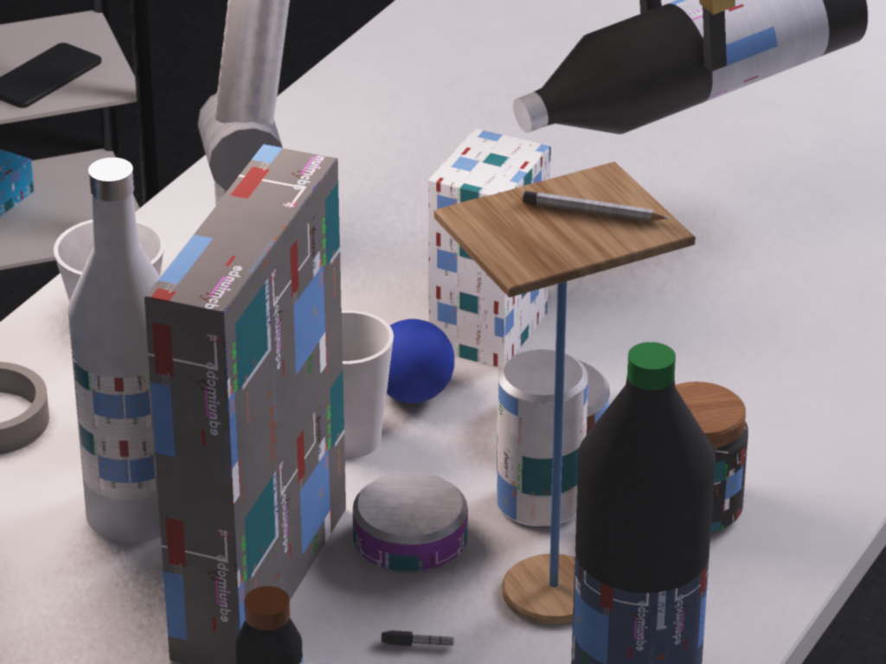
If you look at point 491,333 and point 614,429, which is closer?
point 614,429

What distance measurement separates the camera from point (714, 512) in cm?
216.4

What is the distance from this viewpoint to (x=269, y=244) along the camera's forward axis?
6.361 ft

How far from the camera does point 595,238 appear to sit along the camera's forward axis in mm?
1929

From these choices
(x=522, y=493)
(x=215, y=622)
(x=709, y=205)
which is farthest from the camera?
(x=709, y=205)

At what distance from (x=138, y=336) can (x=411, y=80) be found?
0.735 metres

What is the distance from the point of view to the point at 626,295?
8.022 feet

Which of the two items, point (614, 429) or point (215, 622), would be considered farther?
point (215, 622)

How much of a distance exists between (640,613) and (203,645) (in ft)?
1.093

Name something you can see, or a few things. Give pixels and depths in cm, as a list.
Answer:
- bottle (670,61): 238.8 cm

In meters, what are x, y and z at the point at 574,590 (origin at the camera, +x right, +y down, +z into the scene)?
(0.087, 0.170, 1.931)

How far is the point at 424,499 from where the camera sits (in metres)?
2.159

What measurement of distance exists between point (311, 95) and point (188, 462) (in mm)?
826

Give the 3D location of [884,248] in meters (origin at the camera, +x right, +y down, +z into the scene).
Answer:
(0.378, -0.071, 2.504)

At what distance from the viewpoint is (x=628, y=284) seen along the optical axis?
8.064 ft

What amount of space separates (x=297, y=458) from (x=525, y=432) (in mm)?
177

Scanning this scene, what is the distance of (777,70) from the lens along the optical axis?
2.450 metres

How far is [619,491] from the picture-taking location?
1.843m
